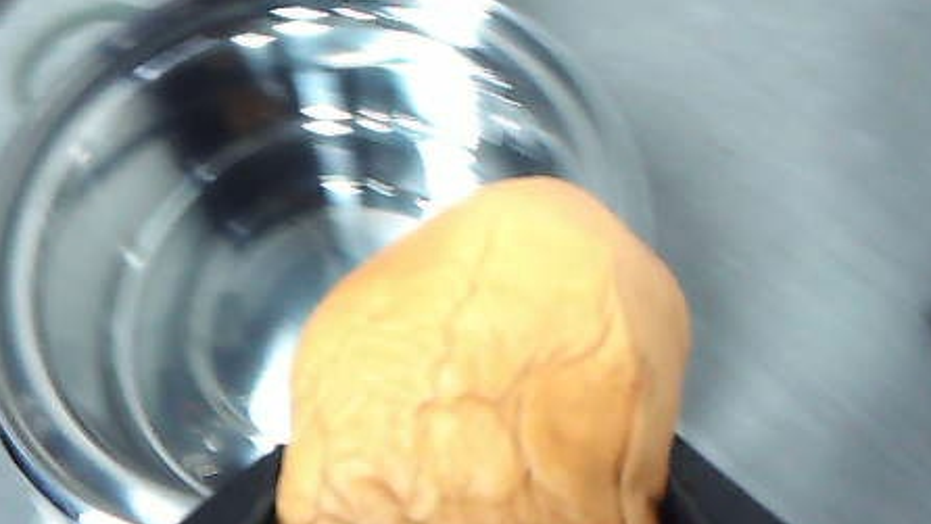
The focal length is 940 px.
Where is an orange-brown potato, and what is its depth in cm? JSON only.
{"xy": [489, 372], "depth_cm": 9.4}
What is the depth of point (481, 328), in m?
0.096
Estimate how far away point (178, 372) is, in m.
0.421
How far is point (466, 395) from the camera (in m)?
0.093
